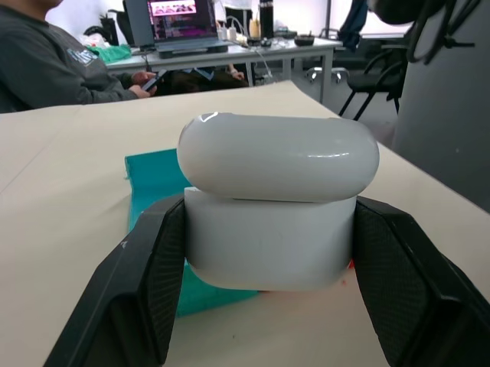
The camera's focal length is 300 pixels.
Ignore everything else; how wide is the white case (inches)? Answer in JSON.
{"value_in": 2.0}
